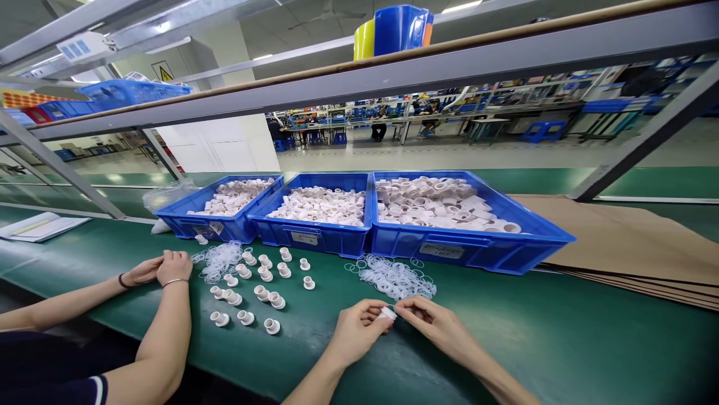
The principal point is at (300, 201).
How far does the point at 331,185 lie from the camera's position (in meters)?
0.883

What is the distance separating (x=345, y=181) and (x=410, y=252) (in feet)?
1.607

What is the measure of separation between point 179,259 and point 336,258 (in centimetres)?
47.1

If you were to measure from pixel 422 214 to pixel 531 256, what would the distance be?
23.6 cm

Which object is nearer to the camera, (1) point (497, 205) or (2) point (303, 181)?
(1) point (497, 205)

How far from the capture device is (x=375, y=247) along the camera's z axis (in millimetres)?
510

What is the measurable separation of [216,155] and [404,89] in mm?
2518

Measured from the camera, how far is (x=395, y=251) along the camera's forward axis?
491mm

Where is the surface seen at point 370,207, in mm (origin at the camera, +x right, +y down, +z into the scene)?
(201, 22, 504)

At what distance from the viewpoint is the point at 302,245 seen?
574 mm

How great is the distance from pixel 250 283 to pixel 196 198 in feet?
1.846

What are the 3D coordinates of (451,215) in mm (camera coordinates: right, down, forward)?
(477, 58, 552)

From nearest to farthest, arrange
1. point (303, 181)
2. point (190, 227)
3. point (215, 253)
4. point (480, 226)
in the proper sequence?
point (480, 226) < point (215, 253) < point (190, 227) < point (303, 181)

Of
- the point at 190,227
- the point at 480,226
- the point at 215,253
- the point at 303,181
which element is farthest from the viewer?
the point at 303,181

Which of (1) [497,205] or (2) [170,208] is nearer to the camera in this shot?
(1) [497,205]

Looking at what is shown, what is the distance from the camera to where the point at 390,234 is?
0.459 metres

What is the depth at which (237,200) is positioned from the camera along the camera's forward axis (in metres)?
0.817

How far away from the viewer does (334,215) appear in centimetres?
58.5

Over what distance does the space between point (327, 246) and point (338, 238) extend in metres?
0.066

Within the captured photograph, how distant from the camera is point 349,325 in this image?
31.9 cm

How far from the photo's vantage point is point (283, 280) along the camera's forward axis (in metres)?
0.494

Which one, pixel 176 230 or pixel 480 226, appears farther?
pixel 176 230

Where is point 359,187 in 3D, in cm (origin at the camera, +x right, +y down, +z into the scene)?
(27.9, -8.6, 82.2)
